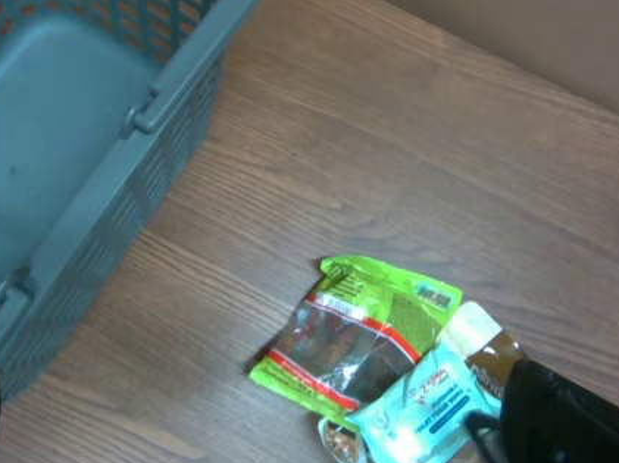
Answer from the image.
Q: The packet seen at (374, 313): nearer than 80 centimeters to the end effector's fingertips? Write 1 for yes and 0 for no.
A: 1
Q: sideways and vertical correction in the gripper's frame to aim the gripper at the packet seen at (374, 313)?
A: right: 11.9 centimeters / down: 19.9 centimeters
